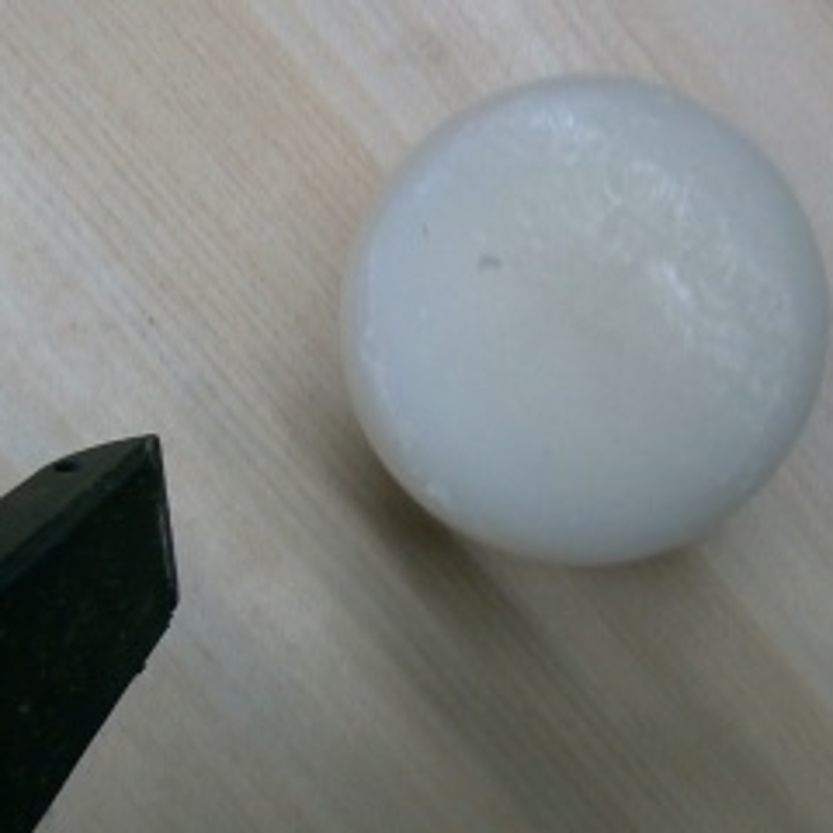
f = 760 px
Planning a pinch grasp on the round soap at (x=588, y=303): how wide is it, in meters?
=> 0.062 m
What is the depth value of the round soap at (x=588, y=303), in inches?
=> 3.7 in
